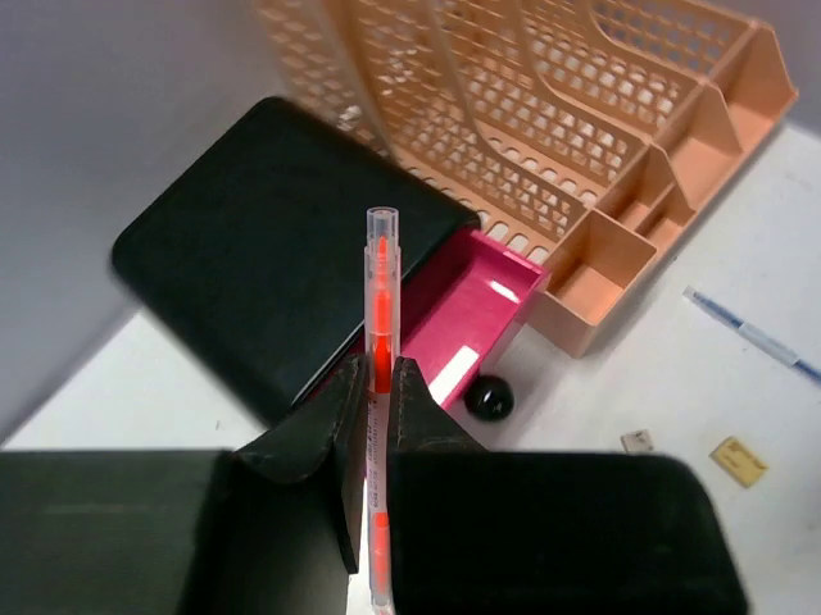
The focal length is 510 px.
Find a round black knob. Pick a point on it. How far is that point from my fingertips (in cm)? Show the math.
Where the fingertips would meet: at (382, 369), depth: about 14.9 cm
Round black knob: at (489, 397), depth: about 29.0 cm
Forward = object depth - fingertip depth = 29.0 - 14.9 = 14.1 cm
Right of the fingertips: about 5.6 cm
Down from the fingertips: about 3.2 cm
Distance = sqrt(forward^2 + right^2 + down^2) = sqrt(14.1^2 + 5.6^2 + 3.2^2) = 15.5 cm
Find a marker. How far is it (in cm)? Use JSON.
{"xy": [380, 346], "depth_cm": 13.4}
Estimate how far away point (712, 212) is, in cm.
47.6
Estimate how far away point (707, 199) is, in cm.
43.8
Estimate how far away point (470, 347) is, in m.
0.329
